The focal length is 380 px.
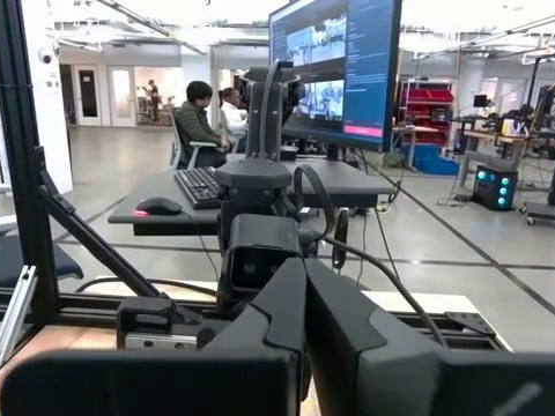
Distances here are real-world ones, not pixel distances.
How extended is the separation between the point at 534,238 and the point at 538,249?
294 mm

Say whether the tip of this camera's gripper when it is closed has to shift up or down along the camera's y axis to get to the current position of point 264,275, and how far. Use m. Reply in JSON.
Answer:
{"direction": "down", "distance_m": 0.027}

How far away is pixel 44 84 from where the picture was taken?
3542 mm

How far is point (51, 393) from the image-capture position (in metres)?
0.034

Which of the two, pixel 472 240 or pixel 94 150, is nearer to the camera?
pixel 472 240

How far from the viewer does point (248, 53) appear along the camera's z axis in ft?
17.568

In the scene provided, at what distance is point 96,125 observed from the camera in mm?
5389

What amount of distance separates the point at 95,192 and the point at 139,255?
5.544 ft

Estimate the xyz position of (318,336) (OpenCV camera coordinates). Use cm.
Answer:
(0.9, 2.9, 8.3)

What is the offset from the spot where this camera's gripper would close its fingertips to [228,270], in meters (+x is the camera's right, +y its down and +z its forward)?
(-0.041, 0.024, 0.143)

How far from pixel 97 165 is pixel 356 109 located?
4.612 meters

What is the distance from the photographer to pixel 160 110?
17.660ft

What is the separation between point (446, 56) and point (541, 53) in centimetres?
116.5

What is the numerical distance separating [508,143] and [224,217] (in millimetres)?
5515

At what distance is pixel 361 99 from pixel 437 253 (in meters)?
2.677

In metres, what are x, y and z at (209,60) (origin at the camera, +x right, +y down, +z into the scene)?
(-0.970, -2.107, 5.314)

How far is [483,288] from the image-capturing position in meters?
2.674

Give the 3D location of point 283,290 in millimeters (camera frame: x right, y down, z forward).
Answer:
(1, 18, 82)

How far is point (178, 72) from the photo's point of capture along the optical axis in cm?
532.2

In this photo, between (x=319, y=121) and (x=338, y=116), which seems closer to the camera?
(x=338, y=116)

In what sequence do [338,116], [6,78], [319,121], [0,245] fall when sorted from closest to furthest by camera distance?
1. [6,78]
2. [338,116]
3. [319,121]
4. [0,245]

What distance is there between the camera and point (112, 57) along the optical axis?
16.965ft

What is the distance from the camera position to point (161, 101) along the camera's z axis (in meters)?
5.359

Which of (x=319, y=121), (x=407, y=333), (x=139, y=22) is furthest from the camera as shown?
(x=139, y=22)

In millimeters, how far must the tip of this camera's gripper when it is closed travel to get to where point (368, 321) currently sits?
43

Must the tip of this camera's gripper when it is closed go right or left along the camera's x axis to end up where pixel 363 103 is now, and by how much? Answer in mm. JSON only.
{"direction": "right", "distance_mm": 197}
